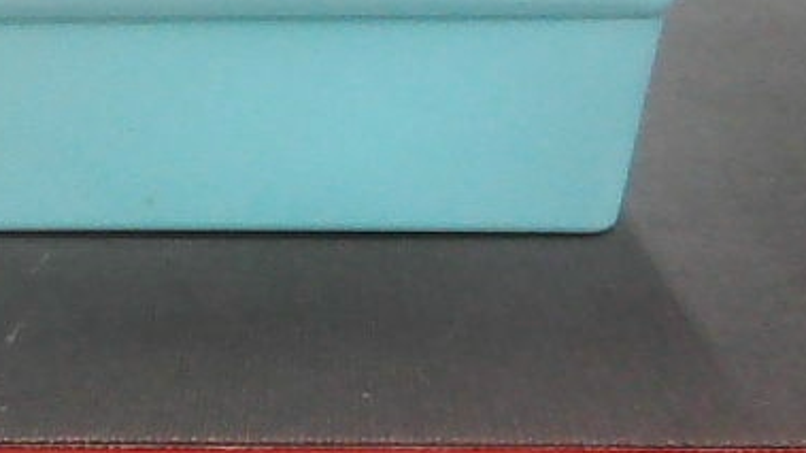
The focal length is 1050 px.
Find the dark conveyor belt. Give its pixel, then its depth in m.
(783, 230), 0.394 m
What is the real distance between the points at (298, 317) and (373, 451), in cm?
7.1
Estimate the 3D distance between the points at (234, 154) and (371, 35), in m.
0.066
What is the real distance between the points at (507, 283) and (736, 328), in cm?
7.4
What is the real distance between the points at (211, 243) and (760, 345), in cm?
19.0
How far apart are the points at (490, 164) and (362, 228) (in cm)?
5.3
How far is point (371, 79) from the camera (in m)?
0.367
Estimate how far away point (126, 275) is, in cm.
37.3
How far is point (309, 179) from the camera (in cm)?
38.4
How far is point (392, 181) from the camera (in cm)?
38.2
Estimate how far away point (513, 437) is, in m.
0.284
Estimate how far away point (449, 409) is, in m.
0.297
